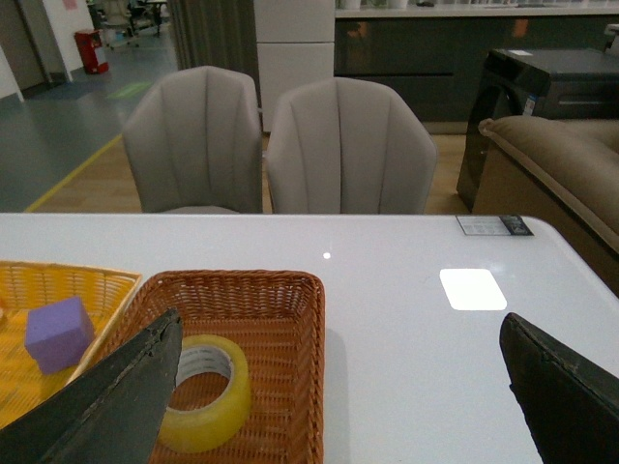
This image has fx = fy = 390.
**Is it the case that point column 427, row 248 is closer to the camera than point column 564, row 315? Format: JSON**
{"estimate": false}

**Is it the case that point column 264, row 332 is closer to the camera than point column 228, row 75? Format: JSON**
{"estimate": true}

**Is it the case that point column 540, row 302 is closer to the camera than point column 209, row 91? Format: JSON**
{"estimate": true}

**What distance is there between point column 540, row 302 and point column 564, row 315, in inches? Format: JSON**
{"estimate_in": 1.5}

